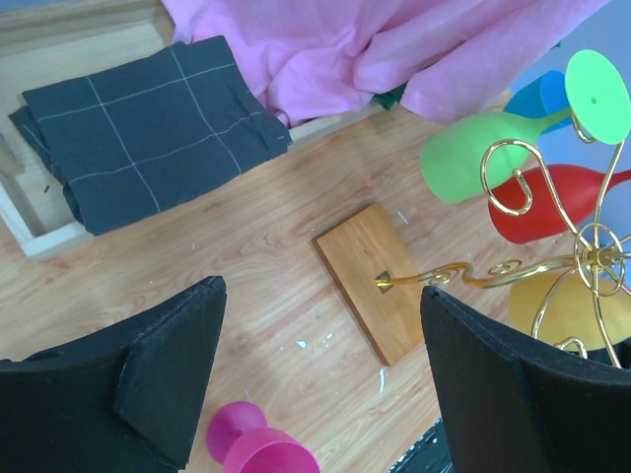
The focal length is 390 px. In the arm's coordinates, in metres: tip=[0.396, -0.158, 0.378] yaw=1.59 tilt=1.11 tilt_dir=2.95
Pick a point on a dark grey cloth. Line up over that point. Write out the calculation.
Dark grey cloth: pixel (139, 137)
Where the gripper would land: (211, 306)
Offset right in the picture ≈ -0.099 m
Offset up in the picture ≈ 0.183 m
Picture right, in the arm's axes = (cos(yaw), sin(yaw)) = (cos(1.59), sin(1.59)) = (-0.019, 1.000)
Picture up, in the arm's axes = (-sin(yaw), cos(yaw)) = (-1.000, -0.019)
Move = offset right * picture right + offset up * picture up = -0.099 * (-0.019, 1.000) + 0.183 * (-1.000, -0.019) = (-0.181, -0.102) m
Goal = tip + move = (0.396, -0.158) + (-0.181, -0.102) = (0.215, -0.260) m
Distance to move = sqrt((-0.181)^2 + (-0.102)^2) = 0.208 m
Lined up to begin with (within 0.02 m)? 0.208 >= 0.02, so no
